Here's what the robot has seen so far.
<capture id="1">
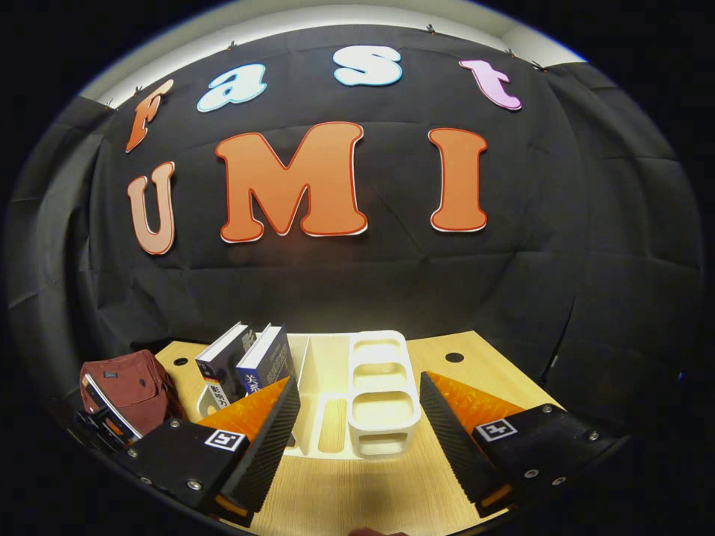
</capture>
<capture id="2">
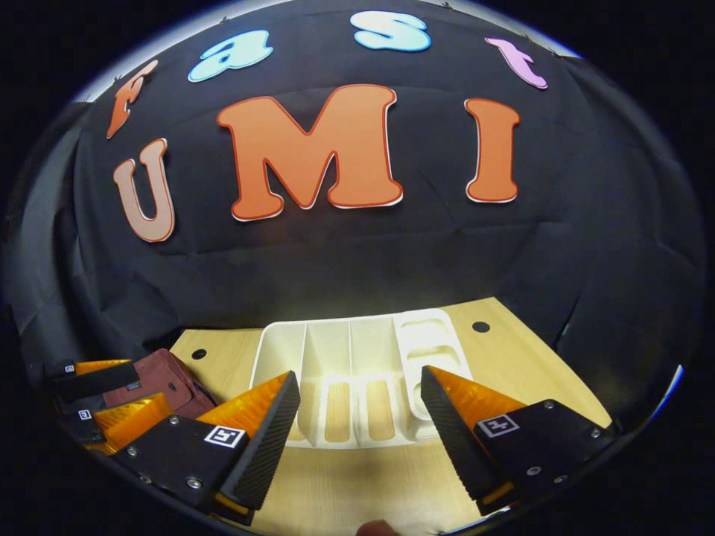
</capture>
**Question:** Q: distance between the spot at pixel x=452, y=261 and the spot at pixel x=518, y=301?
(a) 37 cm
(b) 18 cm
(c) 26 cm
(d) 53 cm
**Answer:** a

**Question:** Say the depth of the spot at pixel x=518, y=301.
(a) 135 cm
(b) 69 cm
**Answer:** b

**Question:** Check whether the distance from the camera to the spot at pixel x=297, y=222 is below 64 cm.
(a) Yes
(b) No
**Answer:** a

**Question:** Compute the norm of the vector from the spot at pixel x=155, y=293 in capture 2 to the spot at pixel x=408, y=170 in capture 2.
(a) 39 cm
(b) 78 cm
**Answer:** b

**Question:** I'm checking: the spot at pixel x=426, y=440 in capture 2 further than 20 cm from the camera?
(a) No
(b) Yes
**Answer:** b

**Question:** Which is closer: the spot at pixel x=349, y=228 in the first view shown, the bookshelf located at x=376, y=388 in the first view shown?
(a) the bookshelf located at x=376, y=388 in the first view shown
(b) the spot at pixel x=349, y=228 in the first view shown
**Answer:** a

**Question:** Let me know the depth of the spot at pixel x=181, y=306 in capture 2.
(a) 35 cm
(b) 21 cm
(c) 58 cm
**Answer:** c

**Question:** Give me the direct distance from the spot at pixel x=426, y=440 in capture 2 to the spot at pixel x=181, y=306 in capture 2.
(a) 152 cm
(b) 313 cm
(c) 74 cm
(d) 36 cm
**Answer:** c

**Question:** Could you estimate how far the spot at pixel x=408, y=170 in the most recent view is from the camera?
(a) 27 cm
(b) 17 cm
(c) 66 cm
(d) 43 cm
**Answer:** d

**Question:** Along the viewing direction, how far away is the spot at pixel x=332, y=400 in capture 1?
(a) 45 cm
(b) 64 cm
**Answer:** a

